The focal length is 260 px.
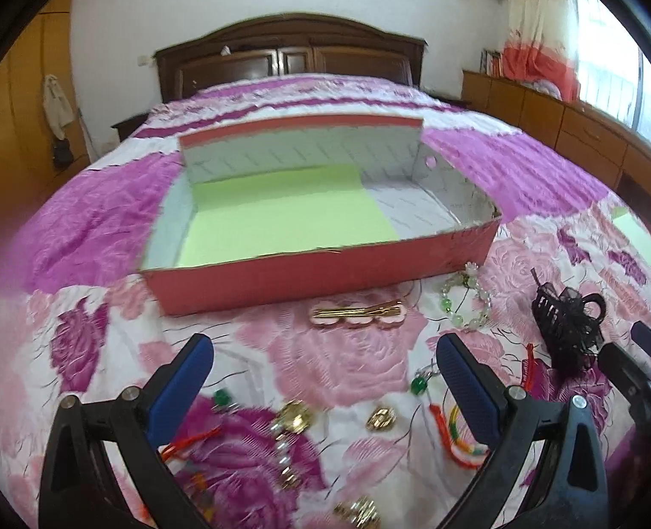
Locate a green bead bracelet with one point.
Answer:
[466, 302]

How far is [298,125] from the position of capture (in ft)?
0.78

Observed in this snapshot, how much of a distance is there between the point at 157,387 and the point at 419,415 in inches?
4.98

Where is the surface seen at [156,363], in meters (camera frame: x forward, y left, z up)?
(0.132, 0.107, -0.063)

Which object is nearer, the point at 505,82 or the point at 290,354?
the point at 290,354

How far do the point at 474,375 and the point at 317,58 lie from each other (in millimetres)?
2001

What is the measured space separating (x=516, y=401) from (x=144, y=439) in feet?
0.35

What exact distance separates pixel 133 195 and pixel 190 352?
11.97 inches

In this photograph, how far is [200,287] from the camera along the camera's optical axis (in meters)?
0.15

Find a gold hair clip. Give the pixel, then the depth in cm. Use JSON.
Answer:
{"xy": [355, 313], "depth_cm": 16.9}

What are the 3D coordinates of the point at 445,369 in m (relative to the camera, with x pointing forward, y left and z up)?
(0.094, -0.050, -0.043)

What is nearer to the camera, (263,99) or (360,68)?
(263,99)

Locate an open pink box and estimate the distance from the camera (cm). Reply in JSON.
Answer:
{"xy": [327, 276], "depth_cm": 16.3}

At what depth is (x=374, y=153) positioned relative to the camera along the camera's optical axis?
279mm

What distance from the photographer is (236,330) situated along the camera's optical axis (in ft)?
0.52

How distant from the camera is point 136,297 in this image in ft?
0.55

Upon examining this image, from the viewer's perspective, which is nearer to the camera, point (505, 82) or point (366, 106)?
point (366, 106)

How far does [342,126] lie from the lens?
248mm

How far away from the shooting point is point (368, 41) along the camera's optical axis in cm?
141.0

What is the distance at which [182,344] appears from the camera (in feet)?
0.48
